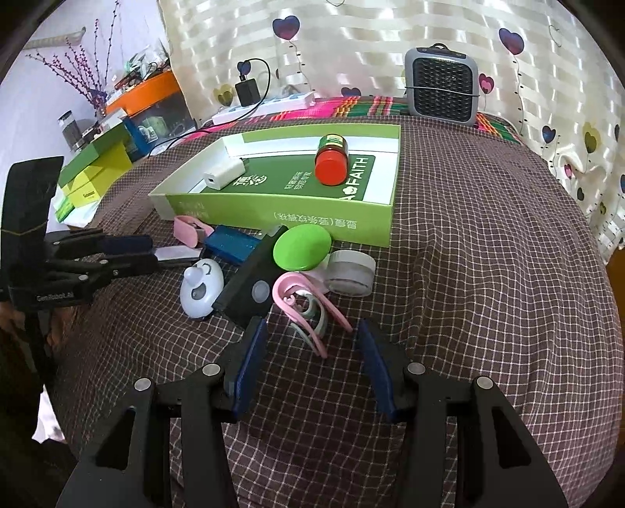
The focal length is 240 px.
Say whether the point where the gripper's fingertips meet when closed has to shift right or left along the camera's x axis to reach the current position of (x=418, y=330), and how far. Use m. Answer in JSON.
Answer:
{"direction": "right", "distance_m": 0.055}

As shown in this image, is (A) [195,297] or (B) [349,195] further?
(B) [349,195]

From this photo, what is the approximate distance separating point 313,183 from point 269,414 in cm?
19.1

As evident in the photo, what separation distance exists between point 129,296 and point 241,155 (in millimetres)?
235

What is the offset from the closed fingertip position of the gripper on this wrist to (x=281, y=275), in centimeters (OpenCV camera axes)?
(-1.8, -2.9, 1.1)

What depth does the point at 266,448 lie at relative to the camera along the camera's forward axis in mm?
89

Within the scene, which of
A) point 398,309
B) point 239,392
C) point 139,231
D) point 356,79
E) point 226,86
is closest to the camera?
point 239,392

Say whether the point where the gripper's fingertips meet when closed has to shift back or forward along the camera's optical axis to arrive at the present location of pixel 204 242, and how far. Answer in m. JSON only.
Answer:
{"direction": "forward", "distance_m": 0.047}

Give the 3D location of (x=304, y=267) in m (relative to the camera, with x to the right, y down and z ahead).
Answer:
(-0.003, 0.003, 0.122)

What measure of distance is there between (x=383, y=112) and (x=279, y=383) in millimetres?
438

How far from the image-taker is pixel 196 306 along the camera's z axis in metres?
0.136

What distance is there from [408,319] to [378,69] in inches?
21.10

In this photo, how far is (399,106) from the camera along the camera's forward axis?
38.1 cm

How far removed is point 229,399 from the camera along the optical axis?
6.4 centimetres

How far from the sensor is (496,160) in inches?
8.41

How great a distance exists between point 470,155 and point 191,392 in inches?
13.22

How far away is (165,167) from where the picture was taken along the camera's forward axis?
1.217 feet

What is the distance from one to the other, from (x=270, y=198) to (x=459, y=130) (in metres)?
0.330

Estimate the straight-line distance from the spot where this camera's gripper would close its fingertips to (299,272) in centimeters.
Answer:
3.2

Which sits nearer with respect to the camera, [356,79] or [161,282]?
[161,282]

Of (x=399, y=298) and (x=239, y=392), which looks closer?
(x=239, y=392)

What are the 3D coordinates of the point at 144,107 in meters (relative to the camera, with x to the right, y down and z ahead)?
(-0.452, -0.420, 0.429)

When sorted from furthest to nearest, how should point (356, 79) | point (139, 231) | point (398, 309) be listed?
1. point (356, 79)
2. point (139, 231)
3. point (398, 309)

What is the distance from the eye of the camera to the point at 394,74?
38.3 cm

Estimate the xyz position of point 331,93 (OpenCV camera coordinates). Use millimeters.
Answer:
(49, -408, 476)

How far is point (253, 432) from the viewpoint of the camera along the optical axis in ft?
0.311

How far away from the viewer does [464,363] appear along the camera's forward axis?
0.097 meters
